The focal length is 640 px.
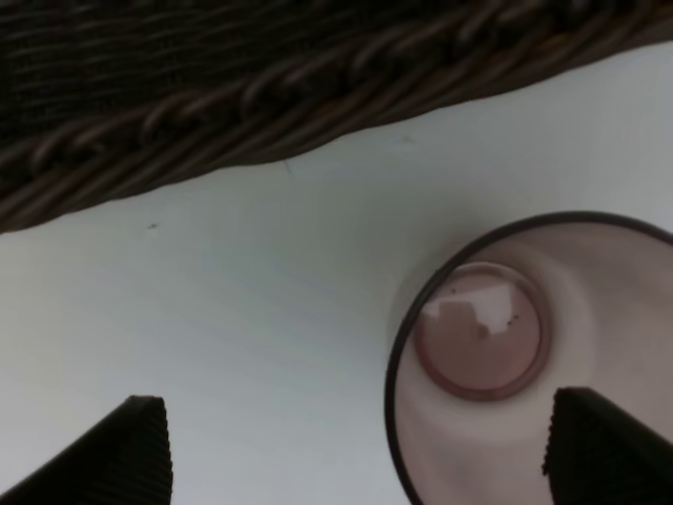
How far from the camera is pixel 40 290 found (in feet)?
0.641

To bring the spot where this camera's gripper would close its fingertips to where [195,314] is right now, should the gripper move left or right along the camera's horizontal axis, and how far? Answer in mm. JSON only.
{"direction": "left", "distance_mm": 48}

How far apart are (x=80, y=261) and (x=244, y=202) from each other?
0.173 ft

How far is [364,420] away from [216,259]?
0.066 metres

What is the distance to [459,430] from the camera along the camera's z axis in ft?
0.628

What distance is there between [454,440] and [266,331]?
0.065m

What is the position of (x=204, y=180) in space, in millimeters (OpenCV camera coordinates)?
(-42, -23, 194)

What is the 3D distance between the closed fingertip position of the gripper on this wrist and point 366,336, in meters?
0.070

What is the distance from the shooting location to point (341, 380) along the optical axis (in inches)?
7.63

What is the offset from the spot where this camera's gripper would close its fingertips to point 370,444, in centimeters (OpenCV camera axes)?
(0.5, 2.7, 7.0)

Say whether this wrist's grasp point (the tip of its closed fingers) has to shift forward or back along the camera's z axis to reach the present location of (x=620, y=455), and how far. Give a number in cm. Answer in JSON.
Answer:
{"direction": "back", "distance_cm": 2.9}

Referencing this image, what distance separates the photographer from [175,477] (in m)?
0.195

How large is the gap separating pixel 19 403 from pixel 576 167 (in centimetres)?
18.2

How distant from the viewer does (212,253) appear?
0.194 metres

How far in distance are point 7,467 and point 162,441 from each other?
0.359ft

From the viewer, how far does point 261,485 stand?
0.195 meters

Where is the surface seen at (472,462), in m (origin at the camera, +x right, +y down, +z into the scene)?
(0.039, 0.061, 0.190)

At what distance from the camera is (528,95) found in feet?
0.627

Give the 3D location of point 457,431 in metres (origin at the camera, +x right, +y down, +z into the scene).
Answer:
(0.035, 0.053, 0.191)

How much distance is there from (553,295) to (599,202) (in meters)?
0.031

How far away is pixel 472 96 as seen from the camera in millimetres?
187

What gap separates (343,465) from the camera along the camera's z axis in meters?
0.194
